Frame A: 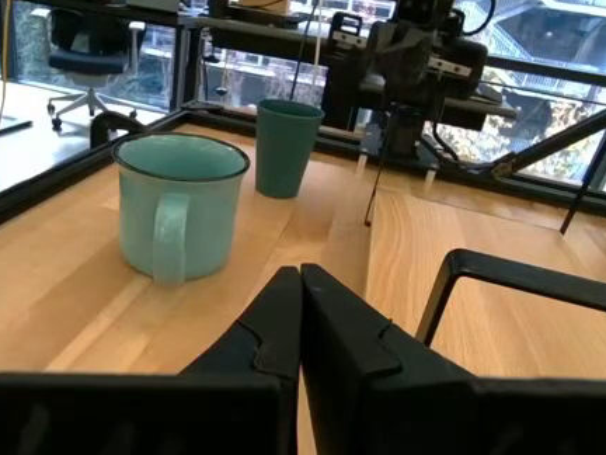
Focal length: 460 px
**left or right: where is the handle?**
left

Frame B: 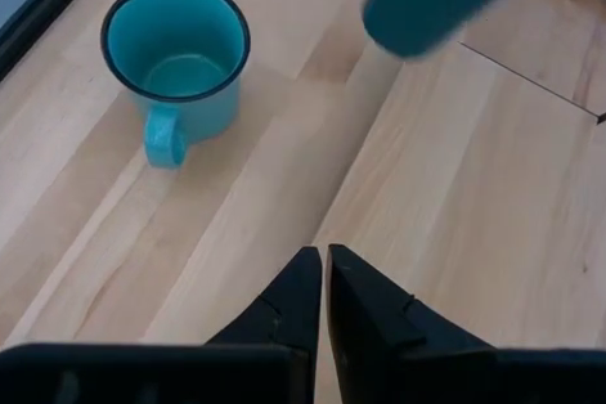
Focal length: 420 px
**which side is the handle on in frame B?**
left

